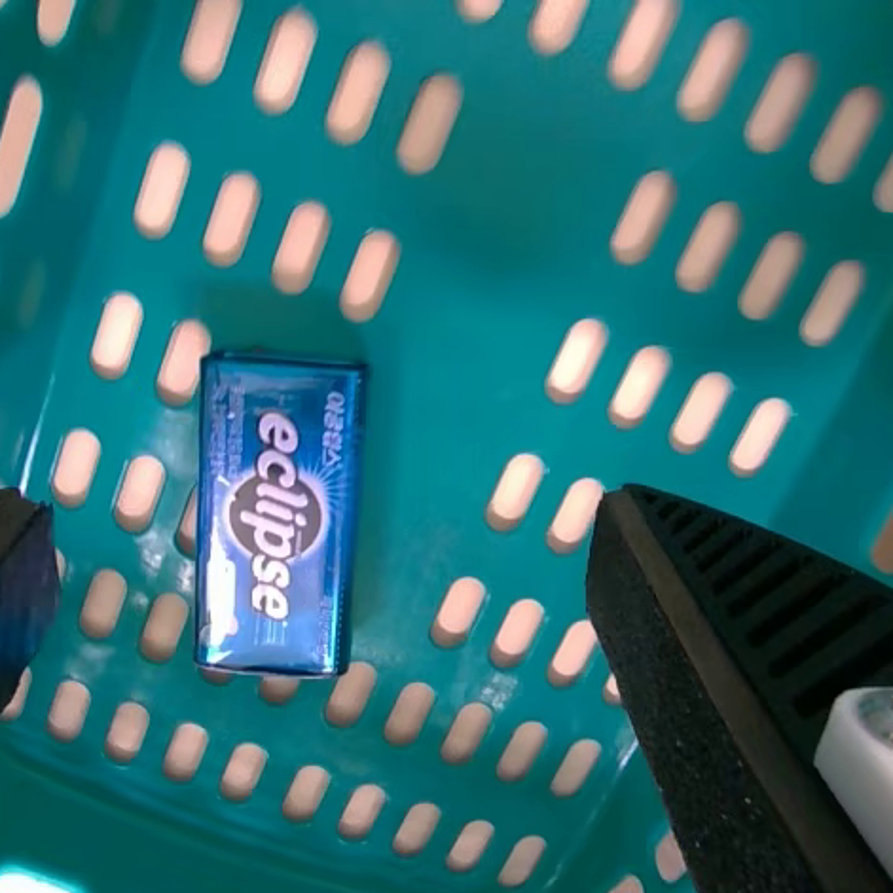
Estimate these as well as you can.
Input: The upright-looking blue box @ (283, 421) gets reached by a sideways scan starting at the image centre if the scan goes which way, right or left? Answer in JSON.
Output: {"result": "left"}
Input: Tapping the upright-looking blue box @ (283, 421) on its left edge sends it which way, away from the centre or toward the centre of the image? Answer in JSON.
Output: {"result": "toward the centre"}
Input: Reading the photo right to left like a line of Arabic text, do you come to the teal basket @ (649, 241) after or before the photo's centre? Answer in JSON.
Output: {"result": "before"}
